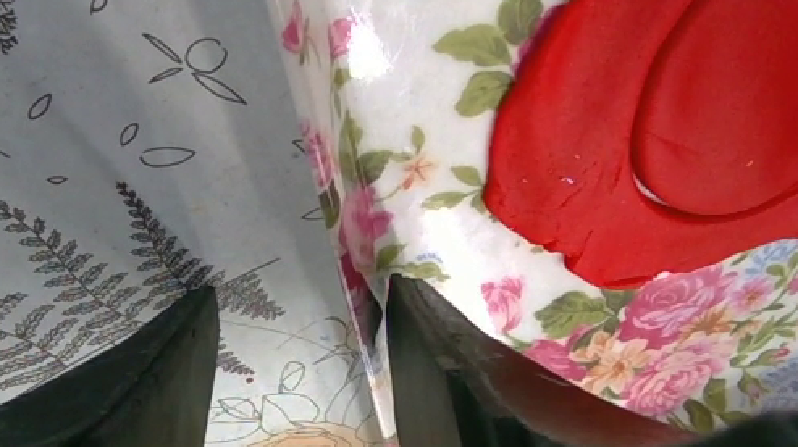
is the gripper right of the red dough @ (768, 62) No.
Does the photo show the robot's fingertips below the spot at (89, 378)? No.
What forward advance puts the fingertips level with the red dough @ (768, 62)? 2.8 cm.
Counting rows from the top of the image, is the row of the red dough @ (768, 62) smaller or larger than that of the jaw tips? Smaller.
